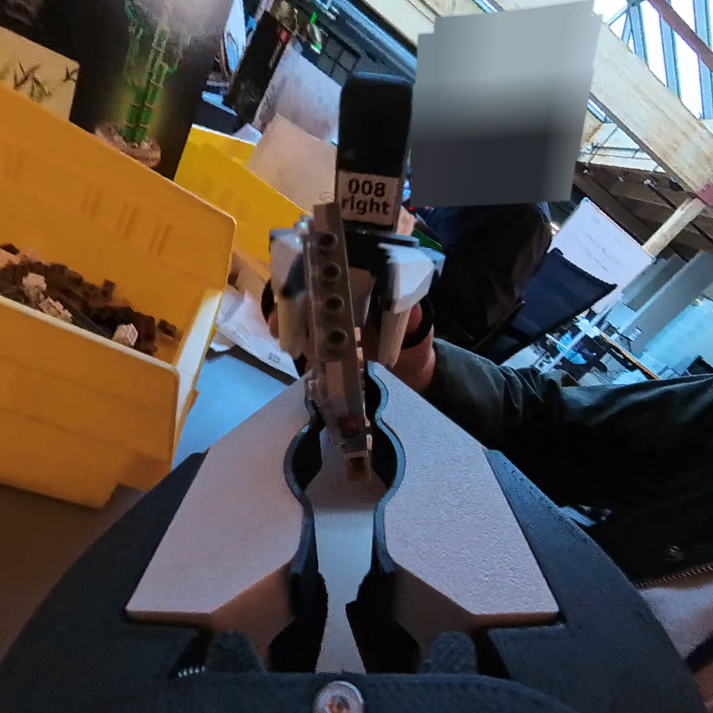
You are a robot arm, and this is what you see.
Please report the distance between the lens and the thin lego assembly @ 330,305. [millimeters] 100 millimeters
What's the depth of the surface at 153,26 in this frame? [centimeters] 38.2 centimeters
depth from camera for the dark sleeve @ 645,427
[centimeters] 38.7 centimeters
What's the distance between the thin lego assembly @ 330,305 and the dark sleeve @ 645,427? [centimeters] 40.0 centimeters
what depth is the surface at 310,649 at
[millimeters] 193 millimeters
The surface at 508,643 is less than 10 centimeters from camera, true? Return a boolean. True
